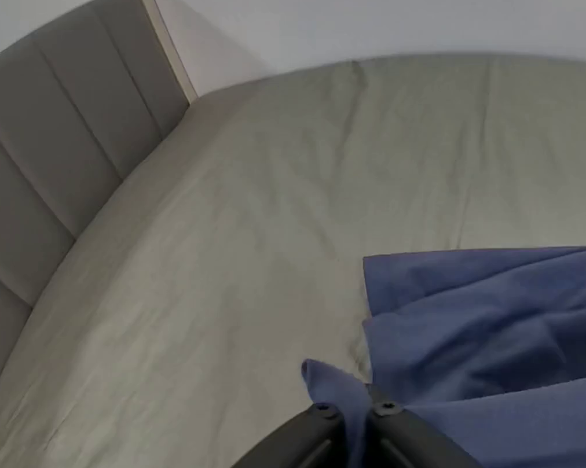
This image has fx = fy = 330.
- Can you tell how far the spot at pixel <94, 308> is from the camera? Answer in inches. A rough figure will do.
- Around 15 in.
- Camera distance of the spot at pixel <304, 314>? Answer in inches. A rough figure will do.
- The spot at pixel <304, 314> sits about 10 in away.
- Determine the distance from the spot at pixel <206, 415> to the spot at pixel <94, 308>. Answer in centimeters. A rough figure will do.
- ~24 cm
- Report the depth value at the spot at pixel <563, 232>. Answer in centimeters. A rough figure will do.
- I'd say 23 cm.
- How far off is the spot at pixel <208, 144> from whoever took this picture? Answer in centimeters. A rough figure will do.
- I'd estimate 56 cm.
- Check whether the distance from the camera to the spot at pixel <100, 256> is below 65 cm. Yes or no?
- Yes.
